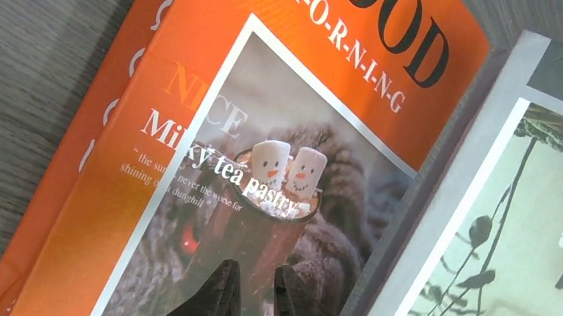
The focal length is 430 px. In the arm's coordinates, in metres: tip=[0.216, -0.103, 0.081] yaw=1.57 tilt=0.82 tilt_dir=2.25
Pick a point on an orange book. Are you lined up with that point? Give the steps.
Orange book: at (304, 72)
Spot straight below the gripper: (192, 232)
Offset right in the picture ≈ 0.057 m
Offset up in the picture ≈ 0.060 m
Picture right, in the arm's axes = (cos(yaw), sin(yaw)) = (cos(1.57), sin(1.57)) = (0.001, 1.000)
Picture up, in the arm's axes = (-sin(yaw), cos(yaw)) = (-1.000, 0.001)
Move = offset right × picture right + offset up × picture up = 0.057 × (0.001, 1.000) + 0.060 × (-1.000, 0.001) = (-0.060, 0.057) m
New position = tip + move = (0.216, -0.103) + (-0.060, 0.057) = (0.156, -0.046) m
Length of the move = √((-0.060)² + 0.057²) = 0.083 m
Lined up (within 0.02 m)? 0.083 ≥ 0.02, so no
